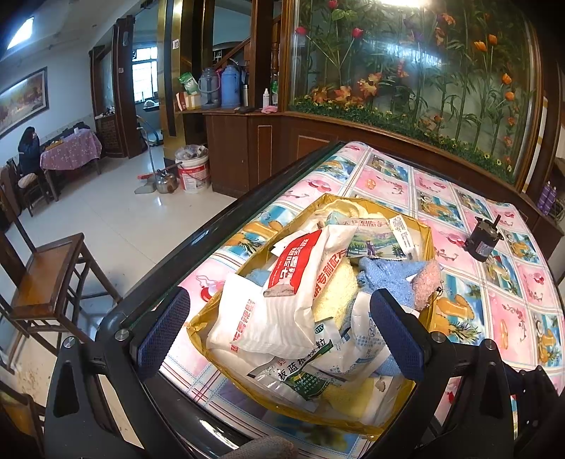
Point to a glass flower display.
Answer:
[423,88]

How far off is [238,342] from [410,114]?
1.449m

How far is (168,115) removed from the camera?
5.594ft

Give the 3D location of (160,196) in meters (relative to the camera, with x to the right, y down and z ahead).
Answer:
(-1.112, -0.324, 1.793)

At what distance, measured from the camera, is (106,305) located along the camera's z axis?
0.861 metres

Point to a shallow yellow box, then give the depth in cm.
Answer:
[428, 243], 24.8 cm

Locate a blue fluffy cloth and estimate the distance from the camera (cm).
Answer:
[388,275], 17.6 cm

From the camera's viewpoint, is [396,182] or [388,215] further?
[396,182]

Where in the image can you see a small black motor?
(482, 242)

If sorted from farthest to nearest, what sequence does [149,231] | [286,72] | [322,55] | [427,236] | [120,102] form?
[120,102] > [149,231] > [286,72] > [322,55] > [427,236]

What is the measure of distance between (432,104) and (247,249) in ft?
4.591

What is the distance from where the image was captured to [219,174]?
1.709m

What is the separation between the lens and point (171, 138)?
184.8cm

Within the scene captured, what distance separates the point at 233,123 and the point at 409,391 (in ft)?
5.266

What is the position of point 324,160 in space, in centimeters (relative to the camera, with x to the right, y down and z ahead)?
(11.1, -17.6, 51.8)

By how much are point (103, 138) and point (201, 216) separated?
10.503 feet

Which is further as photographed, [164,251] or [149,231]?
[149,231]

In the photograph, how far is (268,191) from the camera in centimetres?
39.3

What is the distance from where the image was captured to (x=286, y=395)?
13.2 centimetres

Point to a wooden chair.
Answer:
[49,278]

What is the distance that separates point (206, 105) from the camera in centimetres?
143.6

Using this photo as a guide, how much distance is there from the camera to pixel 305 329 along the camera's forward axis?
0.378ft
